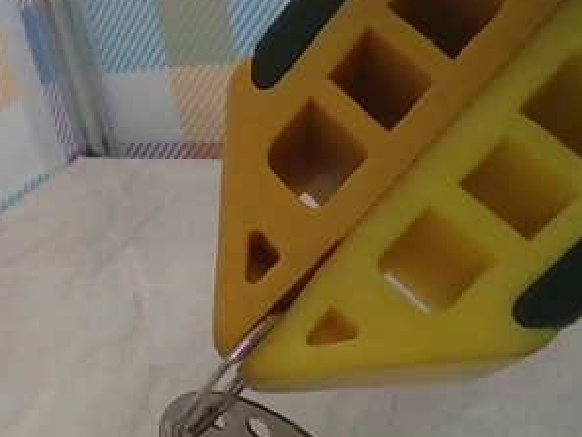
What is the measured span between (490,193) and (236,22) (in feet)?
2.370

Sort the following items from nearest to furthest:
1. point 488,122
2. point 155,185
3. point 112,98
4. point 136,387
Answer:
point 488,122, point 136,387, point 155,185, point 112,98

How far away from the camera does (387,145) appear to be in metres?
0.094

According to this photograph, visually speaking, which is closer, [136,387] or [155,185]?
[136,387]

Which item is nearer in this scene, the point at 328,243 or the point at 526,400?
the point at 328,243

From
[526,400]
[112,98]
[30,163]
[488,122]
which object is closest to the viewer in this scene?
[488,122]

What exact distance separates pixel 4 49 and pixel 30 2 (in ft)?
0.227

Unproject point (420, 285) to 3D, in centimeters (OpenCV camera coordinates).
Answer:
(1.7, 0.9, 10.8)

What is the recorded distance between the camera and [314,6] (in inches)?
3.83

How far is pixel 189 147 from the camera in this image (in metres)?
0.887

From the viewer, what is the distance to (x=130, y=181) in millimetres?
760

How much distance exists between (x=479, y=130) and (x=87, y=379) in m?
0.417

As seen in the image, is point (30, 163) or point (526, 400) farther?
point (30, 163)

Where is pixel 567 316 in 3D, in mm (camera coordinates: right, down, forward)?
(30, 11, 89)

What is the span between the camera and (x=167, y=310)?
1.728 ft

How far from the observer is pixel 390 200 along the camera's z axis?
0.094 m

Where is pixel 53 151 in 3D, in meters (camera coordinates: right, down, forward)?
(-0.276, -0.078, 0.872)

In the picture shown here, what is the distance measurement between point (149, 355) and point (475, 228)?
41.2 centimetres

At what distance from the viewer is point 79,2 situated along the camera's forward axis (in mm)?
848

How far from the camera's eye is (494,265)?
0.091 m

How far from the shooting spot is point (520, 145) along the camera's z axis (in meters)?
0.091

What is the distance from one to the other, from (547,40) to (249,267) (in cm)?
4.3

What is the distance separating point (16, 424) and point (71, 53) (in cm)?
53.4
